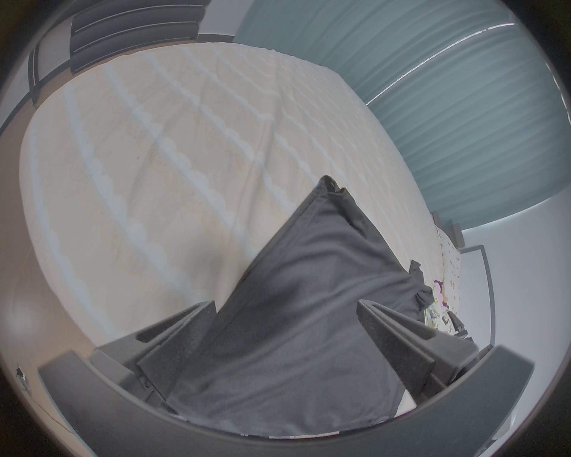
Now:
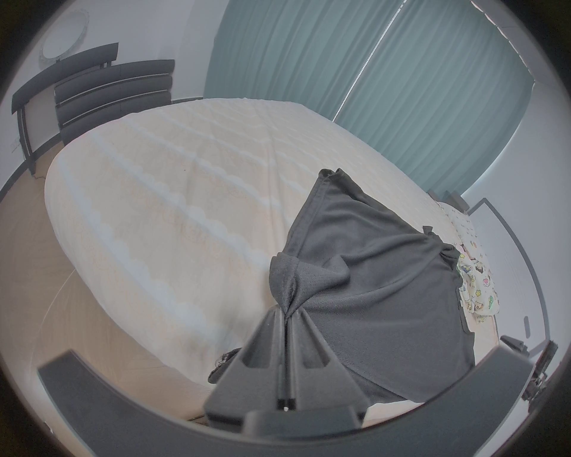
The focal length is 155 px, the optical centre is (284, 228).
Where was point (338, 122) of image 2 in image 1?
[373, 106]
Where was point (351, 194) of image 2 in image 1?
[348, 218]
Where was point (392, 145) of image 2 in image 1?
[418, 154]
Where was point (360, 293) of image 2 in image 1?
[301, 349]
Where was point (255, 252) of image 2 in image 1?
[195, 293]
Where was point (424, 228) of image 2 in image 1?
[412, 262]
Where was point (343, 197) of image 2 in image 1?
[337, 220]
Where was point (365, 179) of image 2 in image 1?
[374, 193]
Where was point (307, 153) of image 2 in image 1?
[317, 144]
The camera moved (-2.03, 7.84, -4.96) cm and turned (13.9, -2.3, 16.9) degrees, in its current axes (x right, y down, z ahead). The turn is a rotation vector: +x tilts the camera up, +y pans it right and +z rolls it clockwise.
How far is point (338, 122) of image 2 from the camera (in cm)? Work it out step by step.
Match in image 1: (373, 106)
Lens distortion: too large to triangulate
Depth by eye ≈ 127.4 cm
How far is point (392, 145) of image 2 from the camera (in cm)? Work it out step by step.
Match in image 1: (418, 154)
Lens distortion: too large to triangulate
Depth by eye ≈ 122.3 cm
